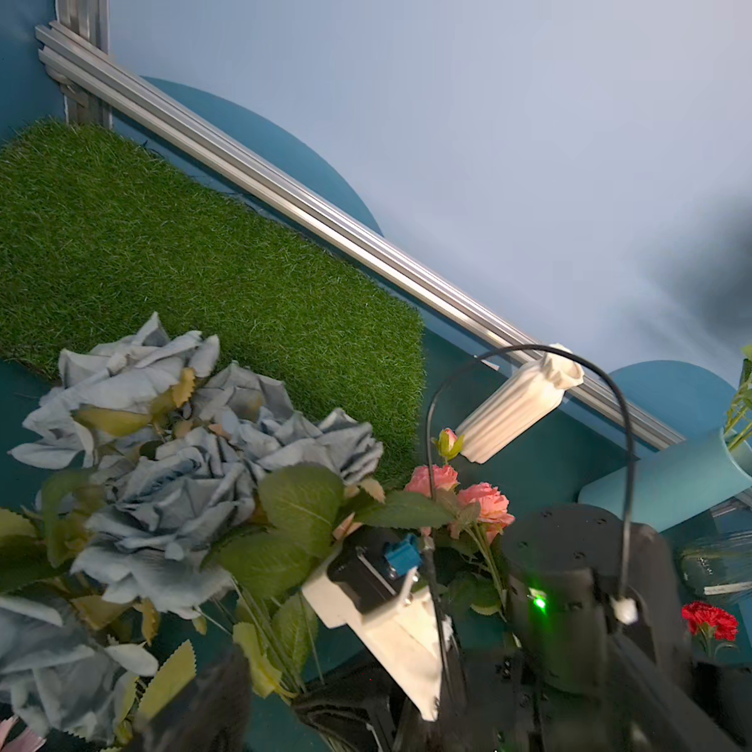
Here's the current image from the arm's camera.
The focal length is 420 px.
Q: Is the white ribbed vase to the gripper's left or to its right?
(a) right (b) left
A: a
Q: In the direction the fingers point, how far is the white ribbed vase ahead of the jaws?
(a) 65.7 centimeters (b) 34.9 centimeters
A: b
